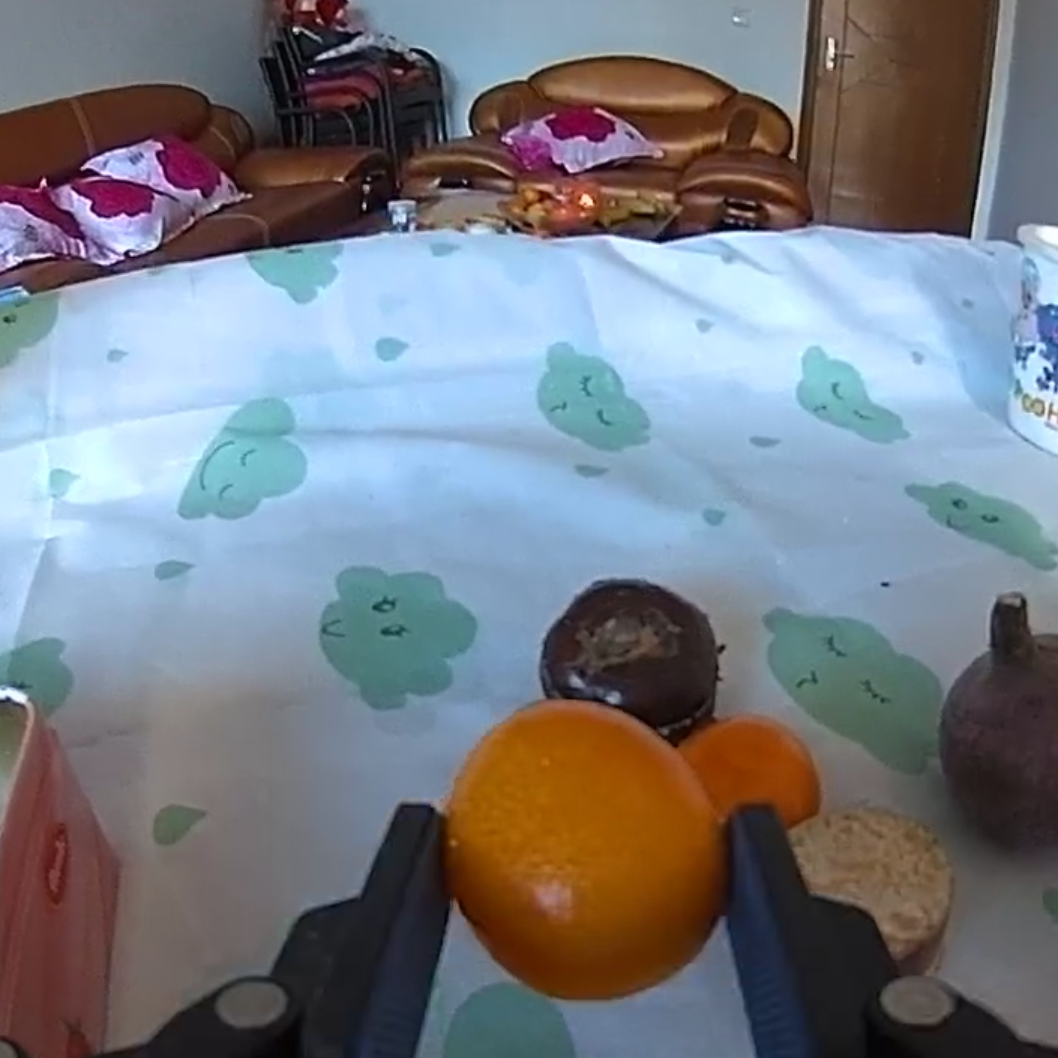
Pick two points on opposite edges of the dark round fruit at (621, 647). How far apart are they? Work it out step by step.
Physical span ≈ 4.1 cm
Edges: (554, 623), (717, 681)
Span in the image = √((717 - 554)² + (681 - 623)²) = 173 px
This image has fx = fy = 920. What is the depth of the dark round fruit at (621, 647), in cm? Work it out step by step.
Distance from the camera = focal length × physical span / span in the image = 920 × 4.1 / 173 = 21.8 cm
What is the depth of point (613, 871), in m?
0.10
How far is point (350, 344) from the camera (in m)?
0.36
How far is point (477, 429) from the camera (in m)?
0.36
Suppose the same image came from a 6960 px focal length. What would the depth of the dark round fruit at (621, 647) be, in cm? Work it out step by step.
Distance from the camera = focal length × physical span / span in the image = 6960 × 4.1 / 173 = 164.9 cm
